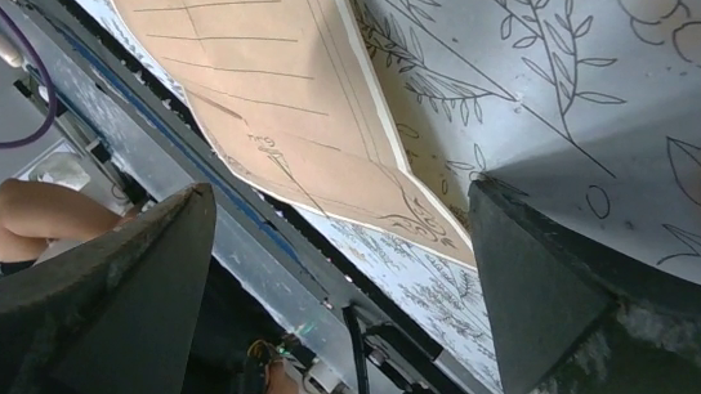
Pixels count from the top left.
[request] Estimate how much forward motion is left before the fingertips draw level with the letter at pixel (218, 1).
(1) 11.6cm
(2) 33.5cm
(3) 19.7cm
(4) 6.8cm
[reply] 4
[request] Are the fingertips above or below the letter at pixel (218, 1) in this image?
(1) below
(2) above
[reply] 1
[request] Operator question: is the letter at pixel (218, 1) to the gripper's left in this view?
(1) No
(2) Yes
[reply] 2
